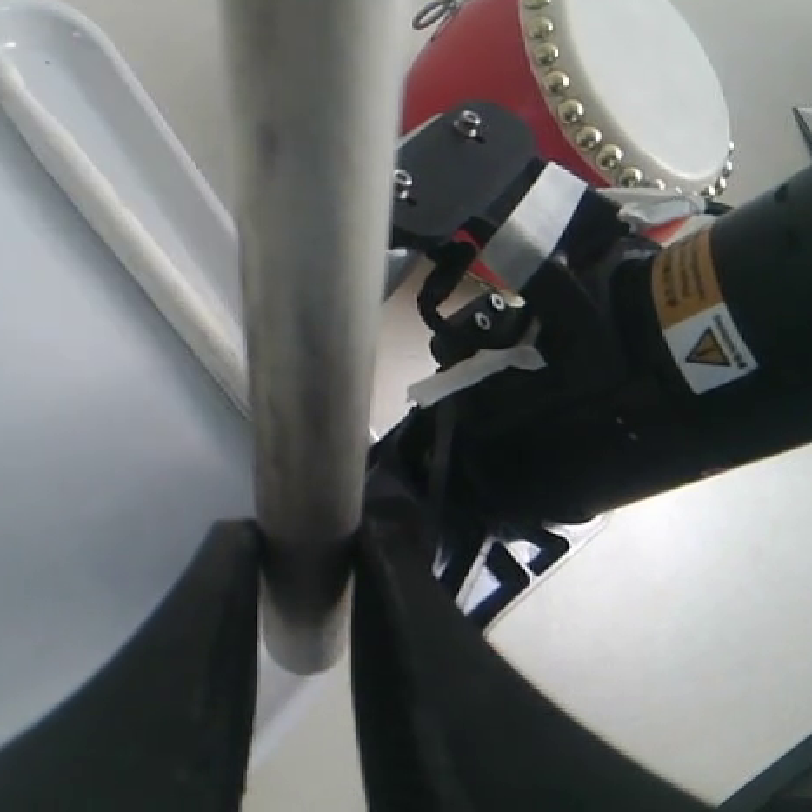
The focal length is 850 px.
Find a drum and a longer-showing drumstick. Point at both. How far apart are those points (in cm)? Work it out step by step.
Drum: pixel (593, 59), depth ≈ 32.3 cm
Longer-showing drumstick: pixel (211, 334), depth ≈ 32.2 cm
Gap across the image ≈ 17.6 cm
Depth gap = 32.3 - 32.2 = 0.1 cm
Total distance = √(gap across the image² + depth gap²) = √(17.6² + 0.1²) = 17.6 cm
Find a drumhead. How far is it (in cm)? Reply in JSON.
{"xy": [635, 94], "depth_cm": 33.1}
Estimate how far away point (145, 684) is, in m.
0.08
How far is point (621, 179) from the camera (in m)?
0.32
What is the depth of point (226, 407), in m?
0.32
